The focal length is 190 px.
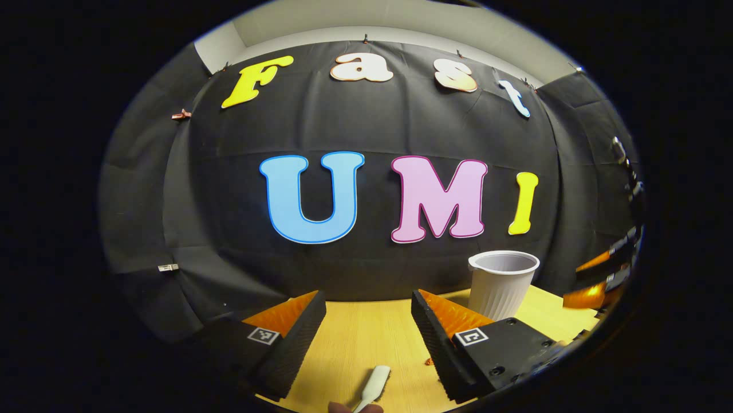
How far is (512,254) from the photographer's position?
0.472 meters

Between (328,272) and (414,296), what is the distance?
53.9 centimetres

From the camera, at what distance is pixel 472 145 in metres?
0.556

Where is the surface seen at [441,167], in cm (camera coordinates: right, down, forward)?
(25.6, -16.2, 56.3)

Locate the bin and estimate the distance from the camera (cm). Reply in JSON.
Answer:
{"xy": [503, 284], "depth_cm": 34.2}

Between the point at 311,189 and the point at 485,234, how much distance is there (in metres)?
0.669

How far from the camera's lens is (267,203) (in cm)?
53.2

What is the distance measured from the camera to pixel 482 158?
1.850ft

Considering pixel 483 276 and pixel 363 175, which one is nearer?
pixel 483 276

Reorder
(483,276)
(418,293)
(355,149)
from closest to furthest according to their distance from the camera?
(418,293), (483,276), (355,149)

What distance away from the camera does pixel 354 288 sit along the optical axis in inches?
24.76

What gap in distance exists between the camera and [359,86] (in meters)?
0.517

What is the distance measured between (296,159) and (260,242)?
34.3 cm

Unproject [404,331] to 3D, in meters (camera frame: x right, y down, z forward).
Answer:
(0.123, 0.434, 0.449)

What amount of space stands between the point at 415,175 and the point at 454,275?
1.571ft

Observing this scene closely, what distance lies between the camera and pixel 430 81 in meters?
0.526

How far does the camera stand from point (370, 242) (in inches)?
23.69

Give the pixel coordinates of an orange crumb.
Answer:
(429,361)
